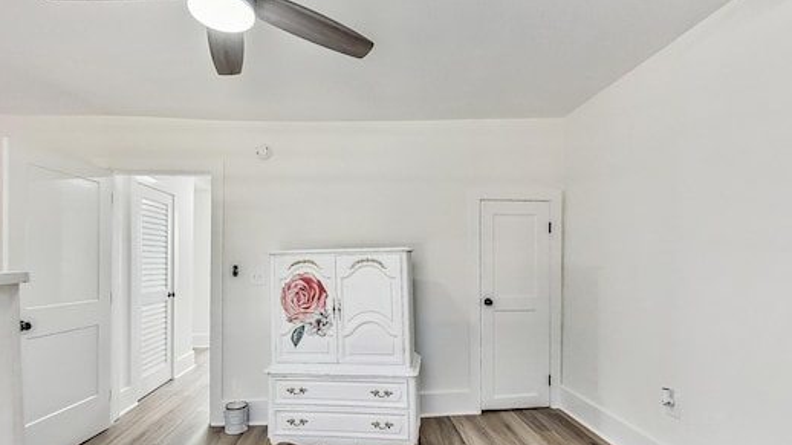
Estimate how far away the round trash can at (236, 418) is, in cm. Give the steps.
Endpoints: (236, 400), (236, 435)
Real size ≈ 25.2 cm
Apparent size = 435 − 400 = 35 px
Focal length ≈ 390 px
Depth = focal length × real size ÷ apparent size = 390 × 25.2 ÷ 35 = 280.8 cm
